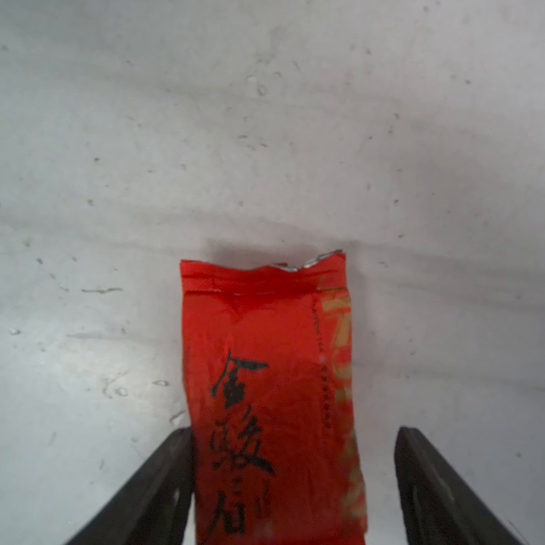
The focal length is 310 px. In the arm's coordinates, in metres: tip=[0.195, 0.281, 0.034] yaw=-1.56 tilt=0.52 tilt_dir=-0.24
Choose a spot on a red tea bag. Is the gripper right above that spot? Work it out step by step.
Red tea bag: pixel (264, 357)
Where the gripper would land: (298, 445)
Gap right in the picture ≈ -0.012 m
Gap up in the picture ≈ 0.027 m
Picture right, in the arm's axes = (cos(yaw), sin(yaw)) = (cos(-1.56), sin(-1.56)) = (0.011, -1.000)
Picture up, in the arm's axes = (-sin(yaw), cos(yaw)) = (1.000, 0.011)
Move = gap right · picture right + gap up · picture up = -0.012 · (0.011, -1.000) + 0.027 · (1.000, 0.011) = (0.027, 0.012) m
Goal = tip + move = (0.195, 0.281) + (0.027, 0.012) = (0.222, 0.293) m
Length of the move = √(0.027² + 0.012²) = 0.030 m
Lined up (within 0.02 m)? 0.030 ≥ 0.02, so no
